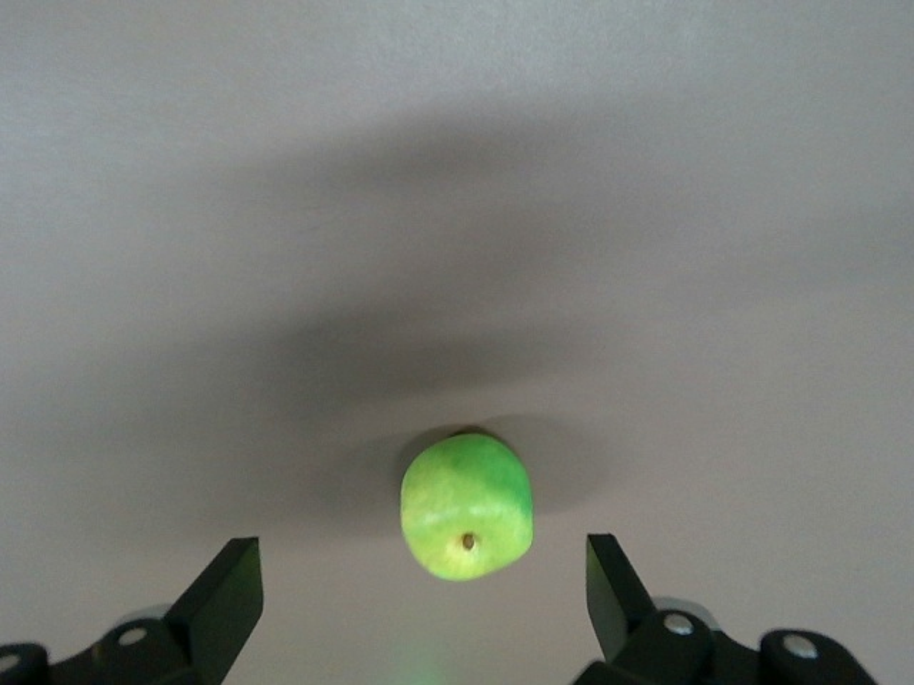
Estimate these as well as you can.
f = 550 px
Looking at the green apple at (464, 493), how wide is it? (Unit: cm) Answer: 7.3 cm
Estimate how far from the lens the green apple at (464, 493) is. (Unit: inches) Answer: 11.7 in
